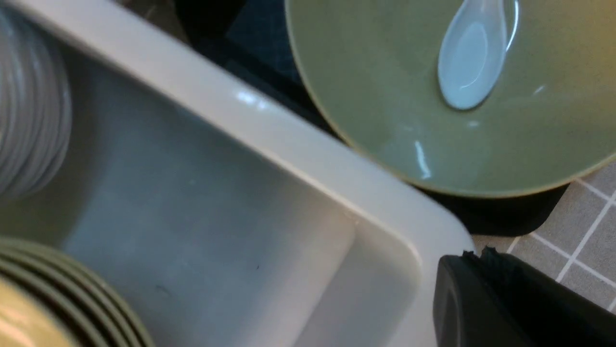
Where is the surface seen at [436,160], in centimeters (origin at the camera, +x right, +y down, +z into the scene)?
(7.6, -1.1, 26.2)

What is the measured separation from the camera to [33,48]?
267 millimetres

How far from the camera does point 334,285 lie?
0.311m

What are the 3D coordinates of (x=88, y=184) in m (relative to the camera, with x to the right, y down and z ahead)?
(-0.170, 0.004, 0.335)

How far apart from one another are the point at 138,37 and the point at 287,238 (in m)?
0.182

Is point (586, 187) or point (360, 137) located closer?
point (360, 137)

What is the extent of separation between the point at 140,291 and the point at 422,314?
23.9cm

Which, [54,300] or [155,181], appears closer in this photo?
[54,300]

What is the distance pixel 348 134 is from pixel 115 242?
209 mm

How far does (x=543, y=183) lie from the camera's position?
22.5cm

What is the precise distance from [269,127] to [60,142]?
0.191 metres

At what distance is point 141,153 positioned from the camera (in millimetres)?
332

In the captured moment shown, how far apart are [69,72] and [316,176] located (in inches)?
10.19

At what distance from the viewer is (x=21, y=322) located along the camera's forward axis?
0.619 ft

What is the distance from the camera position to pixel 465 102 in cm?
28.8

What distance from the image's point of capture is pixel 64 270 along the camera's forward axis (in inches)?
9.43

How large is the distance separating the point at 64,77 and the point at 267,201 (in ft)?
0.533

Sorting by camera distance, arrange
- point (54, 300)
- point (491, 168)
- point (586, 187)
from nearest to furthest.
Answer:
1. point (54, 300)
2. point (491, 168)
3. point (586, 187)

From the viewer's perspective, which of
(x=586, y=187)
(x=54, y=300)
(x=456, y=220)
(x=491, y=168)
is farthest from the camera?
(x=586, y=187)

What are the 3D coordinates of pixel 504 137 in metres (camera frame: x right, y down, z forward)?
(0.119, -0.025, 0.268)

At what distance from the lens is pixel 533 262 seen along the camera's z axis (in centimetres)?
30.7

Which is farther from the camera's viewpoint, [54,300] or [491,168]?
[491,168]

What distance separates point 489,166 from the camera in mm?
252
